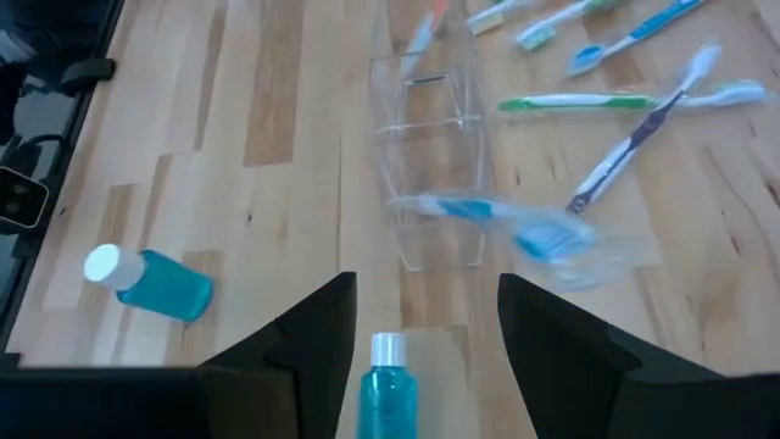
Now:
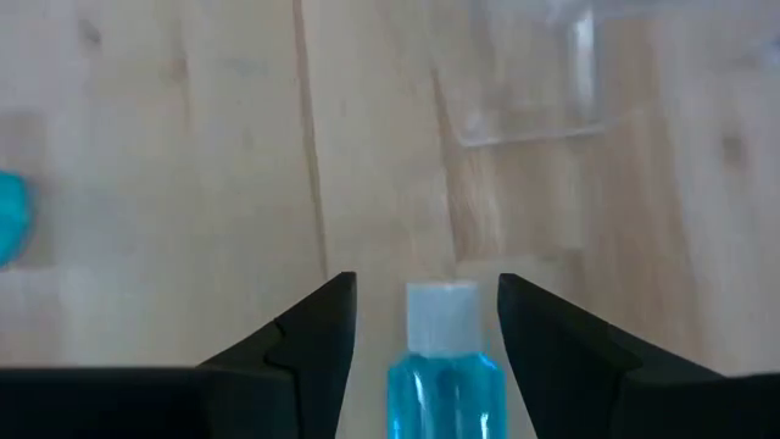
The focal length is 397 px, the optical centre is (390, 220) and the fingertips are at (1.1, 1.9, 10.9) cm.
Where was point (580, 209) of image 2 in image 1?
[466, 304]
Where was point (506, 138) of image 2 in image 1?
[429, 267]
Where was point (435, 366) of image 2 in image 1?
[381, 370]
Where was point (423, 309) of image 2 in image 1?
[377, 343]
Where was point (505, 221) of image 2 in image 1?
[427, 309]
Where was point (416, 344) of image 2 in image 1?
[374, 361]
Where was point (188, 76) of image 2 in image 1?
[287, 235]
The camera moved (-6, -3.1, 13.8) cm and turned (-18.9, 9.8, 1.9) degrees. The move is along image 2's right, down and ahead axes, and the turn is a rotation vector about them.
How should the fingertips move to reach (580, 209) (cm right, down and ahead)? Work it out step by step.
Match in image 1: (466, 304)
Lens distortion: small
With the camera's turn undone = (466, 304) rotated by (18.9, -9.8, -1.9) degrees = (397, 170)
Parallax in x = 397 - 580 = -183 px
Pixels from centre = 397 - 390 = 7 px
Depth = (focal length * move right - pixels from centre * move ahead) / parallax = (397 * (-6) - 7 * 13.8) / (-183) = (-2382 - 96.6) / (-183) = -2478.6 / (-183) = 13.5 cm
Right of the camera = (x - centre x) * depth / focal length = (580 - 390) * 13.5 / 397 = 6.5 cm
Down from the camera = (y - centre y) * depth / focal length = (209 - 220) * 13.5 / 397 = -0.4 cm
From the fingertips = (right, down, depth) - fingertips = (6.5, -0.4, 13.5) - (1.1, 1.9, 10.9) = (5.4, -2.3, 2.6) cm
Between the fingers? no
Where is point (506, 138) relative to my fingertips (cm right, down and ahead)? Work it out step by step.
Match in image 1: (429, 267)
Lens distortion: small
With the camera's turn undone = (429, 267) rotated by (18.9, -9.8, -1.9) degrees = (360, 134)
Parallax in x = 360 - 506 = -146 px
Pixels from centre = 360 - 390 = -30 px
Depth = (focal length * move right - pixels from centre * move ahead) / parallax = (397 * (-6) - (-30) * 13.8) / (-146) = (-2382 - (-414)) / (-146) = -1968 / (-146) = 13.5 cm
Right of the camera = (x - centre x) * depth / focal length = (506 - 390) * 13.5 / 397 = 3.9 cm
Down from the camera = (y - centre y) * depth / focal length = (138 - 220) * 13.5 / 397 = -2.8 cm
From the fingertips = (right, down, depth) - fingertips = (3.9, -2.8, 13.5) - (1.1, 1.9, 10.9) = (2.8, -4.7, 2.6) cm
Between the fingers? no
